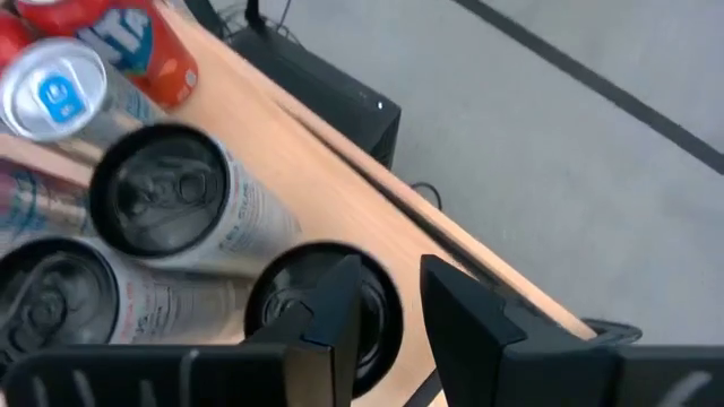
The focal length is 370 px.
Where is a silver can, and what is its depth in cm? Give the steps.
Pixel: (74, 105)
Edge pixels: (41, 142), (108, 65)
Apparent size = √((108 − 41)² + (142 − 65)²) = 102 px
Physical size ≈ 4.8 cm
Distance = focal length × physical size / apparent size = 370 × 4.8 / 102 = 17.4 cm
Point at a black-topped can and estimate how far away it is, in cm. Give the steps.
Pixel: (187, 215)
Edge pixels: (138, 260), (236, 160)
Apparent size = √((236 − 138)² + (260 − 160)²) = 140 px
Physical size ≈ 5.1 cm
Distance = focal length × physical size / apparent size = 370 × 5.1 / 140 = 13.5 cm
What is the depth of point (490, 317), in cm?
6.8
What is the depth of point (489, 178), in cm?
130.7
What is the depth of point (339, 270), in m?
0.093
